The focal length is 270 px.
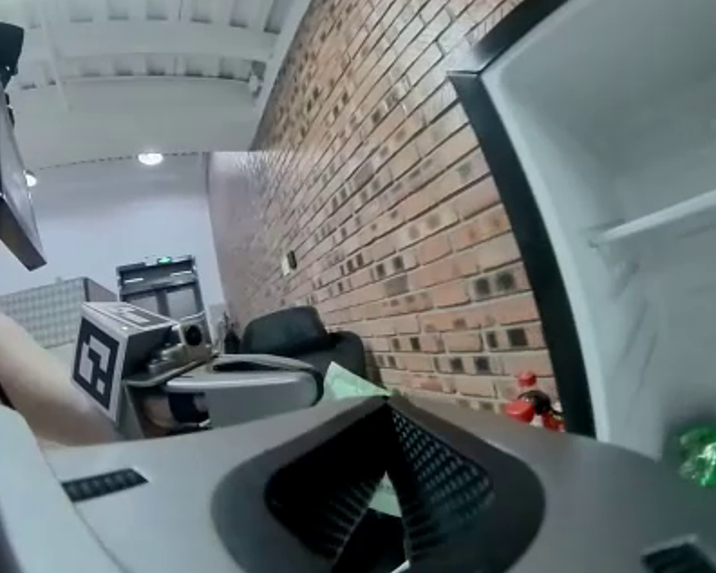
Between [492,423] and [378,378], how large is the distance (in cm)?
94.1

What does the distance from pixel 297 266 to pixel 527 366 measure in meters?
1.190

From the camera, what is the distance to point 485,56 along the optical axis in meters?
0.120

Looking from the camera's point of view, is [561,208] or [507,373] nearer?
[561,208]

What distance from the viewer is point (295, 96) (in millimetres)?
1108

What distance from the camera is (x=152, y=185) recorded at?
4978mm

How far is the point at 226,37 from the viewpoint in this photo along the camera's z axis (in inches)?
47.75

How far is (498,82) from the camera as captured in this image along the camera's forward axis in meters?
0.121

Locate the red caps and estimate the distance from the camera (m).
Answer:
(519, 409), 0.264 m

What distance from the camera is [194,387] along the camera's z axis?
163 millimetres

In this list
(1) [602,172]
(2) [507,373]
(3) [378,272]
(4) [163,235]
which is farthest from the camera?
(4) [163,235]

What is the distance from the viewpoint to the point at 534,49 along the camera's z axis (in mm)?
98

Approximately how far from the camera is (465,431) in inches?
3.03

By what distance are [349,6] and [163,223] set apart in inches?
238.94

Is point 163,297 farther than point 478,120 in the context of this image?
Yes

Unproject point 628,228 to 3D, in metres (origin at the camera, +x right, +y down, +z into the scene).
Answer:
(0.159, -0.031, 0.114)

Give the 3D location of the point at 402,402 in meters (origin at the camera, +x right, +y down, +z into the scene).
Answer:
(0.017, 0.045, 0.102)

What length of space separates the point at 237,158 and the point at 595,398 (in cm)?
291.9
